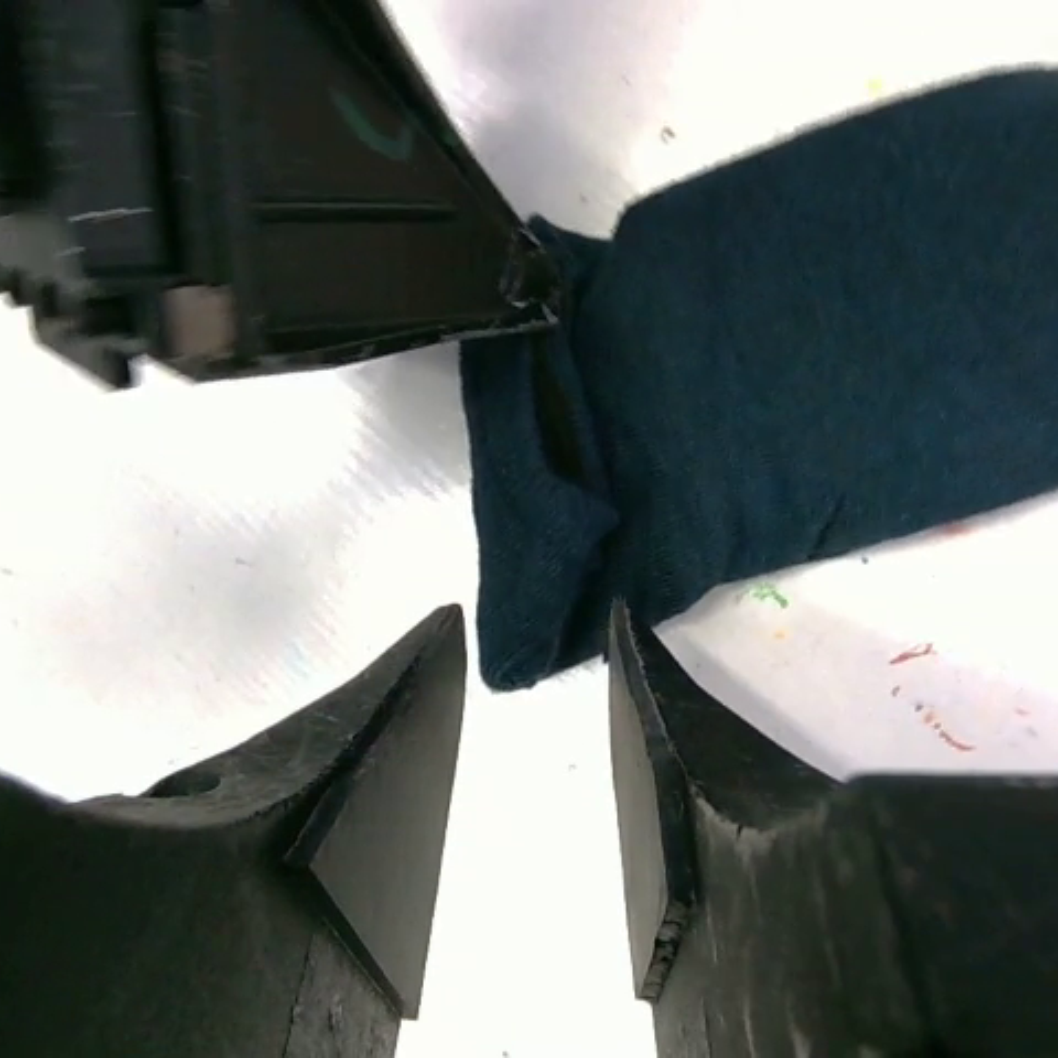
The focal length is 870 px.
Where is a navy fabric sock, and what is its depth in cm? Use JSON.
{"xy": [902, 320], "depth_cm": 17.3}
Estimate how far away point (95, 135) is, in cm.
9.7
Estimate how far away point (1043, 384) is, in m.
0.165
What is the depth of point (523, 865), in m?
0.201
